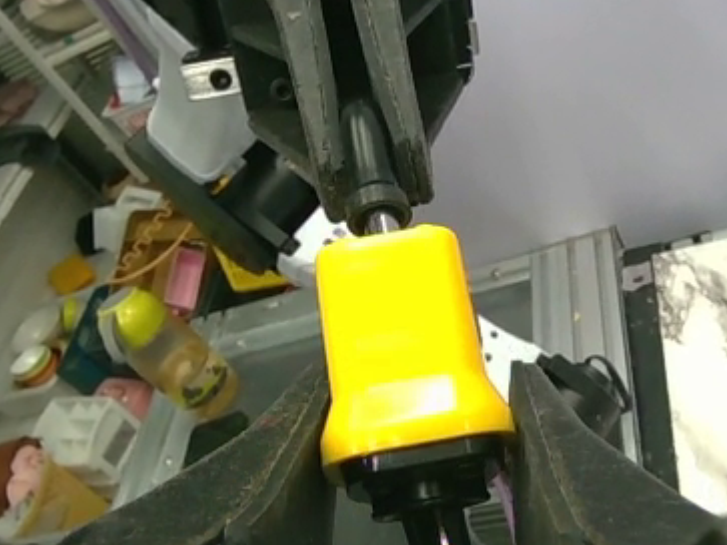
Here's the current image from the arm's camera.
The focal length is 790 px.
(1) Is the gap between the camera and the key located at (443, 541) smaller than 8.3 cm?
Solution: no
(2) Tell me the distance between the camera and the spot at (557, 467).
Solution: It's roughly 9.0 cm from the lens.
(3) Not the pixel distance, the real one: how far is the key located at (443, 541) from the spot at (557, 467)?
Solution: Estimated: 3.2 cm.
(4) Compare the depth of the spot at (41, 303) and the spot at (131, 9); which is closer to the camera?
Solution: The spot at (131, 9) is closest.
(5) So how far away from us is the spot at (549, 61) in this picture?
Solution: The camera is 67.2 cm from the spot at (549, 61).
(6) What's the depth to the spot at (223, 115)?
Solution: Looks like 46.8 cm.
(7) Which of the spot at (105, 451) and the spot at (455, 501) is at the front, depth-wise?
Solution: The spot at (455, 501) is the nearer one.
